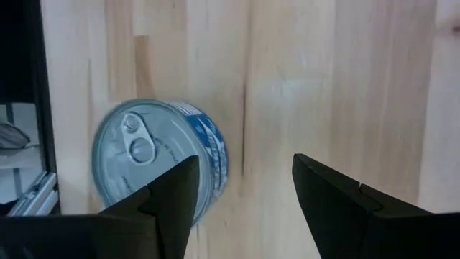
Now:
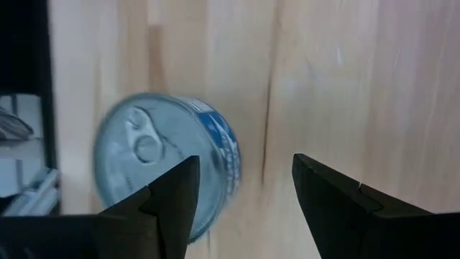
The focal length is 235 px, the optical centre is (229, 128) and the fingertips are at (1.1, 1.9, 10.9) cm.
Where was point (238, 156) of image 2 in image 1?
[225, 154]
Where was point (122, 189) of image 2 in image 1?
[121, 189]
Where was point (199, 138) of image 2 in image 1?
[188, 139]
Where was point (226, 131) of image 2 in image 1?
[213, 132]
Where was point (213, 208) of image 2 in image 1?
[202, 203]
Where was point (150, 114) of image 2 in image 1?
[143, 118]
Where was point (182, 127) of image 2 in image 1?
[173, 130]
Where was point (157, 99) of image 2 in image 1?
[149, 105]
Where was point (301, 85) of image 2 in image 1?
[273, 88]
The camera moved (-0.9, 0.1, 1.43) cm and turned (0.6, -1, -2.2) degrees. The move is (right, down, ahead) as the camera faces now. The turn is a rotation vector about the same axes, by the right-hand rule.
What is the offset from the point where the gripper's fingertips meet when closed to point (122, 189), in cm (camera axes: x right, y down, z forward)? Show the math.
Match in image 1: (121, 189)
Lens distortion: small
With the camera's turn undone = (121, 189) rotated by (-0.6, 1, 2.2) degrees = (123, 187)
Parallax in y = 187 - 189 = -2 px, too small to triangulate
Depth ≈ 13.2 cm
Right of the camera = (x - centre x) · depth / focal length = (122 - 229) · 13.2 / 235 = -6.0 cm
Down from the camera = (y - centre y) · depth / focal length = (189 - 128) · 13.2 / 235 = 3.4 cm
From the fingertips = (right, down, depth) - fingertips = (-6.0, 3.4, 13.2) - (1.1, 1.9, 10.9) = (-7.1, 1.5, 2.3) cm
Would closing now pinch that exact spot? no
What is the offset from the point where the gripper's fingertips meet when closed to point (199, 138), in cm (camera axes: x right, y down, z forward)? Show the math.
Match in image 1: (188, 139)
Lens distortion: small
With the camera's turn undone = (188, 139) rotated by (-0.6, 1, 2.2) degrees = (192, 140)
Parallax in x = 192 - 199 = -7 px, too small to triangulate
Depth ≈ 11.3 cm
Right of the camera = (x - centre x) · depth / focal length = (199 - 229) · 11.3 / 235 = -1.4 cm
Down from the camera = (y - centre y) · depth / focal length = (138 - 128) · 11.3 / 235 = 0.5 cm
From the fingertips = (right, down, depth) - fingertips = (-1.4, 0.5, 11.3) - (1.1, 1.9, 10.9) = (-2.5, -1.4, 0.4) cm
Would closing now pinch that exact spot? maybe
